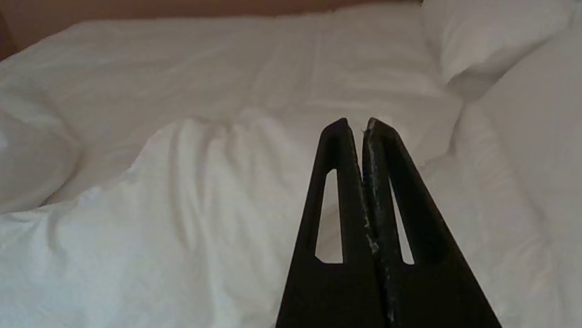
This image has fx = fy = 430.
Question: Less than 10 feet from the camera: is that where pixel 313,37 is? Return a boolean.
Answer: true

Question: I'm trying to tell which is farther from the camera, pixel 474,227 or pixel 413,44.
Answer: pixel 413,44

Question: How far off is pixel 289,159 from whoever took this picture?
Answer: approx. 2.2 feet

